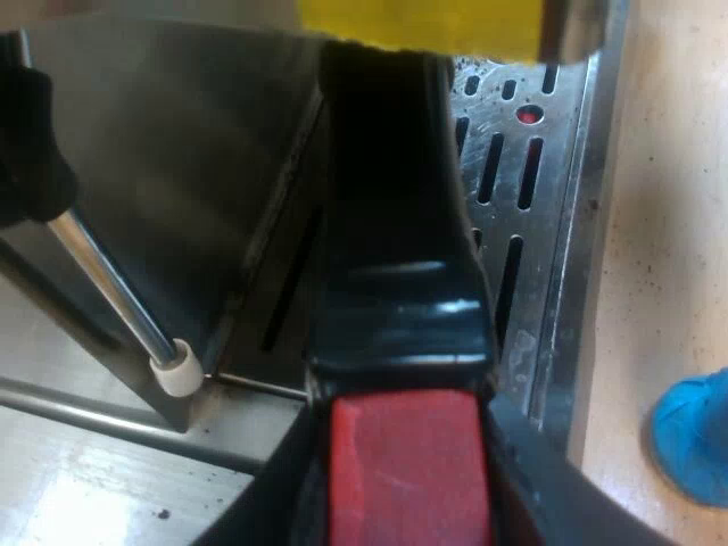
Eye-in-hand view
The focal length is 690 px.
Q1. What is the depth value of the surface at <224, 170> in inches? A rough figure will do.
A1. 9

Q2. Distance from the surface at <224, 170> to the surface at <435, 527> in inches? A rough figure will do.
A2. 7

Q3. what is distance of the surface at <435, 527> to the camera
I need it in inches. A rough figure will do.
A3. 3

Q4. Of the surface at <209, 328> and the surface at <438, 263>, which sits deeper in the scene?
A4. surface at <209, 328>

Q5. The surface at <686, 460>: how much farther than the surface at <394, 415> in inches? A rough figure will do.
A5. 7

